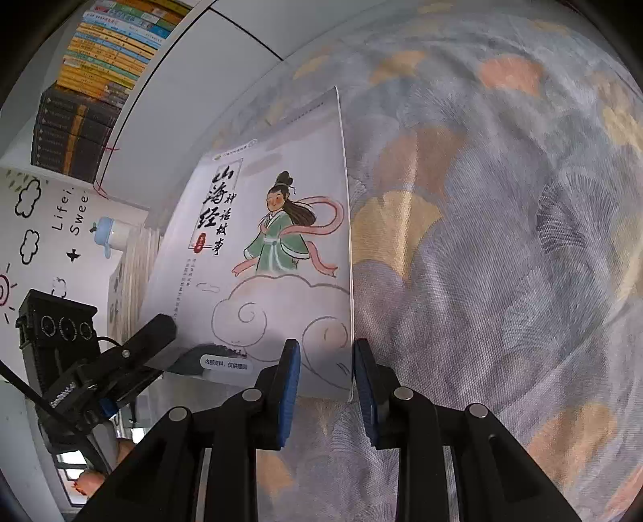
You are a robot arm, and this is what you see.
1. What's the z-distance of the spot at (304, 352) from the camera in centimetres? Digits only.
13.0
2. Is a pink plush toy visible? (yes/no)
no
3. Find a cloud. Give the pixel, then the depth in centimetres.
(279, 308), 14.1 cm
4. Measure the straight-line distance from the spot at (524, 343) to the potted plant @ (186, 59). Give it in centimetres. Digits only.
potted plant not visible
